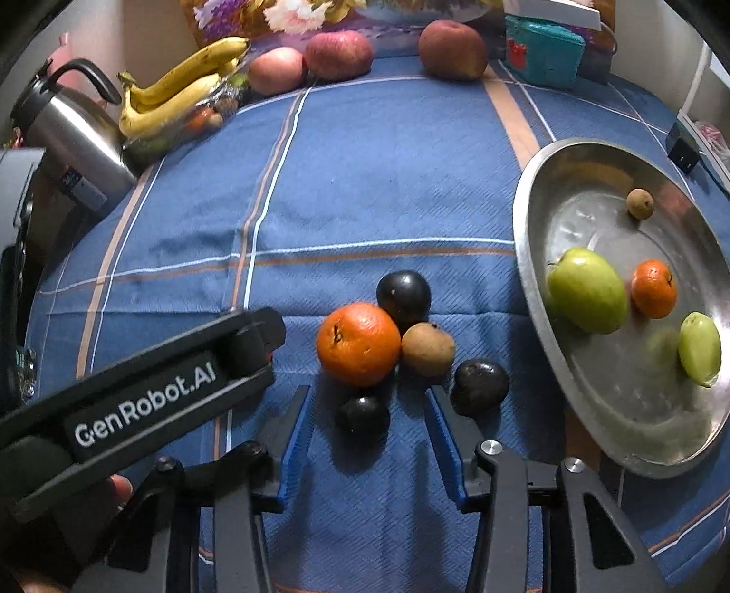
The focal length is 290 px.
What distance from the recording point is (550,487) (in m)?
0.058

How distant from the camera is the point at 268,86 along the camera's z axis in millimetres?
269

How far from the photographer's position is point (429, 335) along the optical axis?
5.13 inches

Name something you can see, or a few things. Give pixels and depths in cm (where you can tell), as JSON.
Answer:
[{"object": "brown fruit", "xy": [427, 355], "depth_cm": 12.7}, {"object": "metal tray", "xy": [525, 258], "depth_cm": 12.3}, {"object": "steel kettle", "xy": [74, 129]}, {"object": "teal box", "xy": [542, 51]}, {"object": "small dark plum", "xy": [362, 415], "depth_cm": 12.3}]

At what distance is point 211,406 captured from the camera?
6.1 cm

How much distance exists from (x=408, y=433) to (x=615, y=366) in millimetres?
130

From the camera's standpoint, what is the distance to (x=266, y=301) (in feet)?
0.573

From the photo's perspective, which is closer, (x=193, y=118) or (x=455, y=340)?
(x=455, y=340)

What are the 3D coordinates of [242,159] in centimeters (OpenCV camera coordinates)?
(-11.7, -13.4, 24.2)

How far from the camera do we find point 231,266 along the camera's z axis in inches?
7.54

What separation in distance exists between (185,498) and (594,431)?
155 mm

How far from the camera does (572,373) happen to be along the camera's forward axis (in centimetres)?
12.3

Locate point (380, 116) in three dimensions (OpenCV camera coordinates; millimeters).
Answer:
(14, -163, 226)

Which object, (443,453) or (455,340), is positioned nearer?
(443,453)

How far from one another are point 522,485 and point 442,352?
0.076 m

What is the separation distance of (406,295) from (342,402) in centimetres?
6.4

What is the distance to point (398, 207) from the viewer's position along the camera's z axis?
0.184 metres

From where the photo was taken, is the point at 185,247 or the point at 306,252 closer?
the point at 306,252
